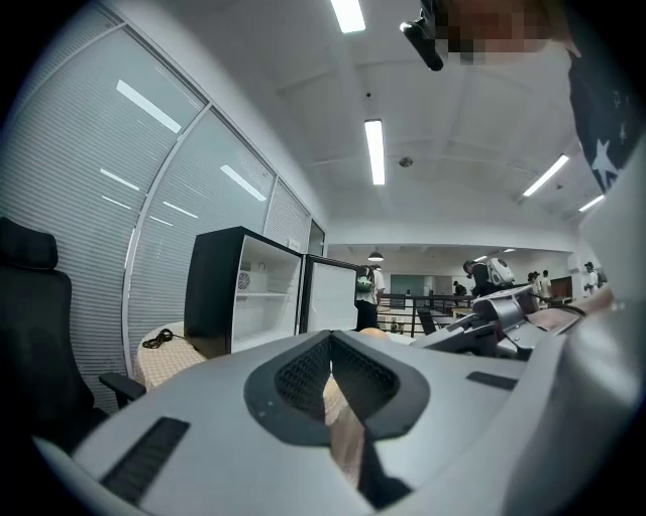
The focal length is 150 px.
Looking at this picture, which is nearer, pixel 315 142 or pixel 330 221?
pixel 315 142

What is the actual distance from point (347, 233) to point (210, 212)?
115.64 inches

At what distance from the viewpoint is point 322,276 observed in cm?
84.6

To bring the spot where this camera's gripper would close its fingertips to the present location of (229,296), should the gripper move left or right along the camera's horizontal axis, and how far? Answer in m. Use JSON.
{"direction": "left", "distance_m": 0.299}

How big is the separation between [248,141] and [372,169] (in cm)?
178.2

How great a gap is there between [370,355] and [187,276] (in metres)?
1.263

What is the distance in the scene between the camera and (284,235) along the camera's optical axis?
202.2 cm

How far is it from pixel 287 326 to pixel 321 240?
2836 mm

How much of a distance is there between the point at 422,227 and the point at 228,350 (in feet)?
12.387

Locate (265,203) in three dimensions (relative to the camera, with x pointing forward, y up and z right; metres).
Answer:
(1.644, 0.640, -0.683)

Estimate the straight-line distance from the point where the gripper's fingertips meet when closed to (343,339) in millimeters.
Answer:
16

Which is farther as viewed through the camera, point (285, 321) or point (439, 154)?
point (439, 154)

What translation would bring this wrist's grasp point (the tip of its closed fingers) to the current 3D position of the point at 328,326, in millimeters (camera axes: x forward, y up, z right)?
(696, -325, 12)

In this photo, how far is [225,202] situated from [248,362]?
145.6 cm

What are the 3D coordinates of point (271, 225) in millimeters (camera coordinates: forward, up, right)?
(1753, 397, -648)

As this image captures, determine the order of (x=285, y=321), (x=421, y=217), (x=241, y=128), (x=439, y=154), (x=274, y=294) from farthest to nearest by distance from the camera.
(x=421, y=217), (x=439, y=154), (x=241, y=128), (x=285, y=321), (x=274, y=294)

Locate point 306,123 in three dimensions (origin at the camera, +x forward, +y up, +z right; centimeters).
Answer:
(202.6, 223.2, -30.8)

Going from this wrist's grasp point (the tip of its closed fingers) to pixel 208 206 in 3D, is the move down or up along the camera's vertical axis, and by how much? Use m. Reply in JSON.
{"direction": "up", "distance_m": 0.461}

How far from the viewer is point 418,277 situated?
14.724 ft

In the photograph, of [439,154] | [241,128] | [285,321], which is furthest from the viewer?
[439,154]

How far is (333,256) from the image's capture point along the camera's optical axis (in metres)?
4.673

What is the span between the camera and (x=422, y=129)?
1.823m

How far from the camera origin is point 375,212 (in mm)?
3442

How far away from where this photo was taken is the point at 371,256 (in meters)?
4.778

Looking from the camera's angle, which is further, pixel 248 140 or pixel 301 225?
pixel 301 225

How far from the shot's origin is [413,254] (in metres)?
4.595

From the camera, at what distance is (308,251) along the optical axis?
2868 millimetres
